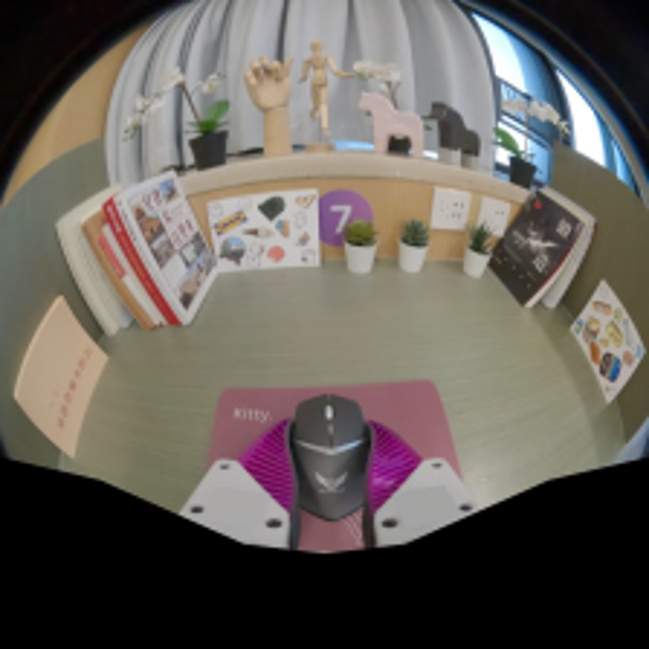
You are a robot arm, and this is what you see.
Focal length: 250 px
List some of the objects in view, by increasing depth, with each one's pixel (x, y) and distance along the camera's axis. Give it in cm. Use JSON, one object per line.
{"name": "pink mouse pad", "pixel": [412, 409], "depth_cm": 26.2}
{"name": "book", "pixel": [152, 221], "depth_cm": 29.6}
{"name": "small potted plant", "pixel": [207, 146], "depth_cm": 37.0}
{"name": "pink horse figurine", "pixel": [389, 123], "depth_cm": 38.4}
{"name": "white wall socket", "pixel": [493, 212], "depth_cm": 42.6}
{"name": "white wall socket", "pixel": [450, 210], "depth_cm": 42.9}
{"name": "small potted plant", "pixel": [415, 236], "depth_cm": 43.4}
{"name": "small potted plant", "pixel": [360, 239], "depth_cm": 43.7}
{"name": "small potted plant", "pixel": [479, 250], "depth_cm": 44.5}
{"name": "sticker sheet", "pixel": [279, 227], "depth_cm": 44.8}

